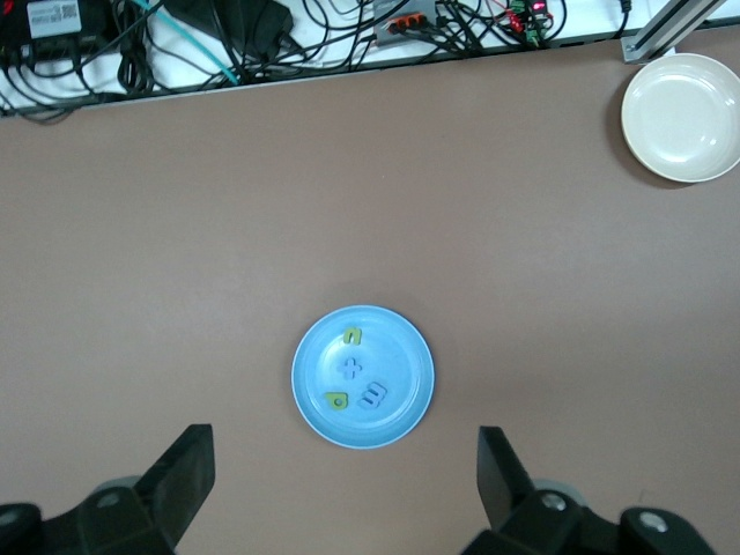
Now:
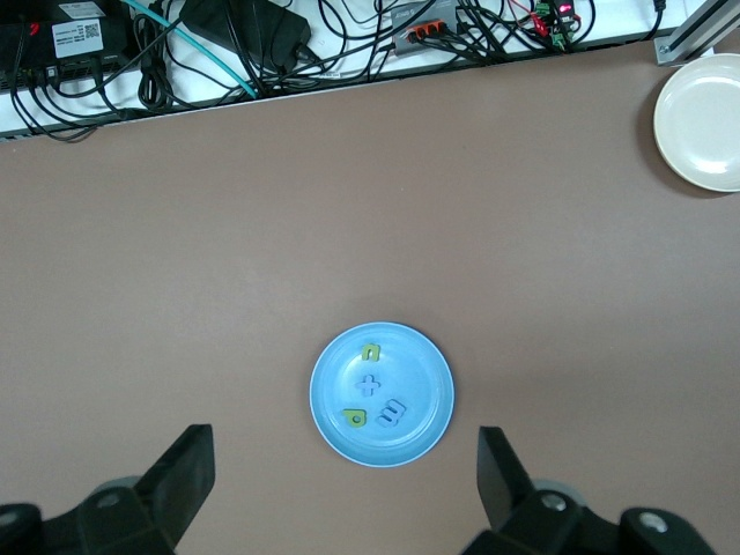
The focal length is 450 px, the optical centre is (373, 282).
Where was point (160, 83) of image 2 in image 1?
[140, 67]
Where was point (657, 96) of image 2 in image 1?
[624, 92]
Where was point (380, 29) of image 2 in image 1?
[362, 20]
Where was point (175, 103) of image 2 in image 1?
[155, 88]
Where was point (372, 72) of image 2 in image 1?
[354, 62]
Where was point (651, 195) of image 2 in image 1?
[620, 185]
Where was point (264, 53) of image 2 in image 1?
[246, 40]
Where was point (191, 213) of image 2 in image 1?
[171, 198]
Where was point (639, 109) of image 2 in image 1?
[608, 104]
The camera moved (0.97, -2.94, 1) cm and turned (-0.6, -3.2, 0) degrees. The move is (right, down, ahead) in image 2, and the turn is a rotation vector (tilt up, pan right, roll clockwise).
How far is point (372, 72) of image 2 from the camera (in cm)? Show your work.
Same point in image 1: (354, 62)
Lens distortion: small
With the camera's turn undone = (354, 62) rotated by (0.6, 3.2, 0) degrees = (379, 56)
Disparity in y = 56 - 72 = -16 px
Pixels from centre = 56 - 282 = -226 px
Depth = (focal length * move down - pixels from centre * move ahead) / disparity = (450 * (-2.94) - (-226) * 1) / (-16) = (-1323 - (-226)) / (-16) = -1097 / (-16) = 68.6 cm
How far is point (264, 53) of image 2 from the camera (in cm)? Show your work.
Same point in image 1: (246, 40)
Lens distortion: small
With the camera's turn undone = (246, 40) rotated by (0.6, 3.2, 0) degrees = (272, 37)
Disparity in y = 37 - 53 = -16 px
Pixels from centre = 37 - 282 = -245 px
Depth = (focal length * move down - pixels from centre * move ahead) / disparity = (450 * (-2.94) - (-245) * 1) / (-16) = (-1323 - (-245)) / (-16) = -1078 / (-16) = 67.4 cm
